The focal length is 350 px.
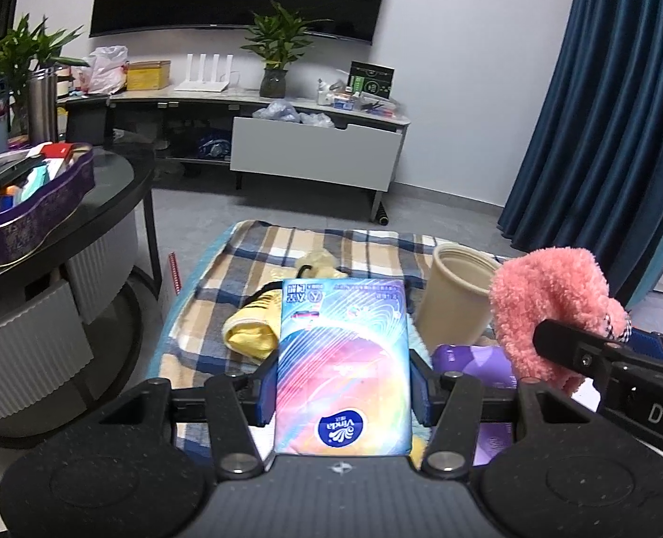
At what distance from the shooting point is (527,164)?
146.5cm

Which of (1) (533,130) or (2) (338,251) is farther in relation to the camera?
(1) (533,130)

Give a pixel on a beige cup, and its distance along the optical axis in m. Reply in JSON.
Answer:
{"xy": [461, 293], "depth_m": 0.288}

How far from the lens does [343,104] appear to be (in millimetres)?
1240

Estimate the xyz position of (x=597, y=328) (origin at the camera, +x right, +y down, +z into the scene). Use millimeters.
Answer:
(114, 25, 117)

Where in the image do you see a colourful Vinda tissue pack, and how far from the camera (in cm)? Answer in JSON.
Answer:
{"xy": [343, 362], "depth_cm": 11.6}

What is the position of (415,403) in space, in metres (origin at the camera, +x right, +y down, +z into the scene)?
(0.027, 0.044, 0.107)

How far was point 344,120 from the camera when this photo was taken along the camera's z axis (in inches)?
47.53

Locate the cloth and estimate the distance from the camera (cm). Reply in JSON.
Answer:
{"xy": [551, 310], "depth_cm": 13.9}

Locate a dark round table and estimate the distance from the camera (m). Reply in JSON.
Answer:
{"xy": [110, 183], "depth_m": 0.455}

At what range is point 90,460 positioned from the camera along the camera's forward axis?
0.174 feet

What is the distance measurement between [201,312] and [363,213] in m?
1.25

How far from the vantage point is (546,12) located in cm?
112.9

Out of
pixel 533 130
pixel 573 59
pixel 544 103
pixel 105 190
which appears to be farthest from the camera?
pixel 533 130

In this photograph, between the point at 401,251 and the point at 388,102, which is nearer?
the point at 401,251

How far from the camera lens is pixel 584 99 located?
107.5cm

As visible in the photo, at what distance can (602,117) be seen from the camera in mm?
964

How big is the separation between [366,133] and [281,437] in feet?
3.88

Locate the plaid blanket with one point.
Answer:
(336, 248)

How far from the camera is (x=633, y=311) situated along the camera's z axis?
51.48 inches

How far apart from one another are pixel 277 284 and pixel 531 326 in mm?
224

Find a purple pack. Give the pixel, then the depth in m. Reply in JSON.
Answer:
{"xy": [470, 362], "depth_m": 0.255}

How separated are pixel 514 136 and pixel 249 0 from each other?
1.44 m
